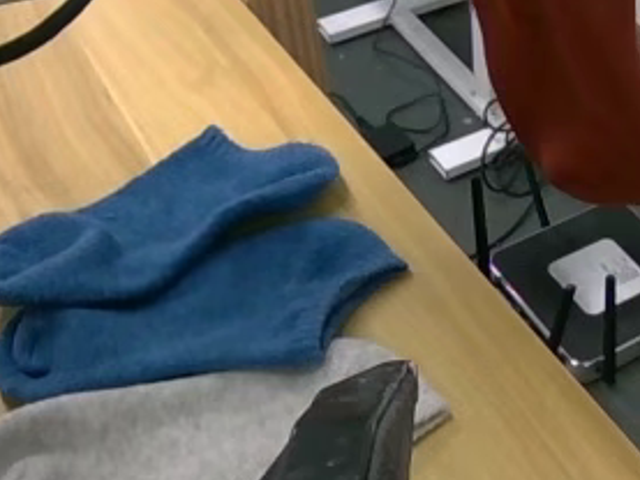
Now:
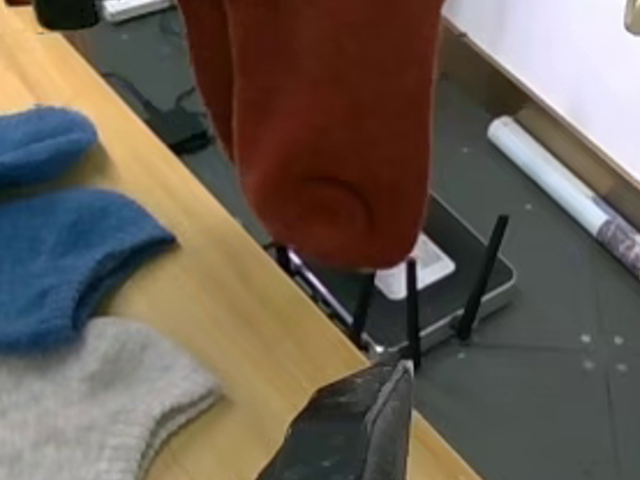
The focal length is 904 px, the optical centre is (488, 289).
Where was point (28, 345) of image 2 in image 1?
[283, 361]
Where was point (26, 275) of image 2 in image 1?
[280, 298]
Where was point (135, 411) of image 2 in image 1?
hidden
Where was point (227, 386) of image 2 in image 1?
[453, 407]
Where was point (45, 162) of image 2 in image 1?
[296, 195]
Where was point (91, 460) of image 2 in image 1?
hidden
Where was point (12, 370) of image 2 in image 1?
[269, 383]
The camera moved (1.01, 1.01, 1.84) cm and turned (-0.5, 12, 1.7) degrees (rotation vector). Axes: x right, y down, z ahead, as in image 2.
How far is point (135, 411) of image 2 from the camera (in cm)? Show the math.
Same point in image 1: hidden, so can't triangulate
Depth by eye ≈ 34.1 cm
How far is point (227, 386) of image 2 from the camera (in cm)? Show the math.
Same point in image 1: (453, 407)
Lens distortion: small
With the camera's turn undone = (453, 407) rotated by (0.5, -12, -1.7) degrees = (263, 406)
Shift in x = 263 - 227 = 36 px
Pixels from centre = 263 - 488 = -225 px
Depth = (focal length × move right - pixels from centre × move ahead) / shift = (904 × 1.01 - (-225) × 1.84) / 36 = (913.04 - (-414)) / 36 = 1327.04 / 36 = 36.9 cm
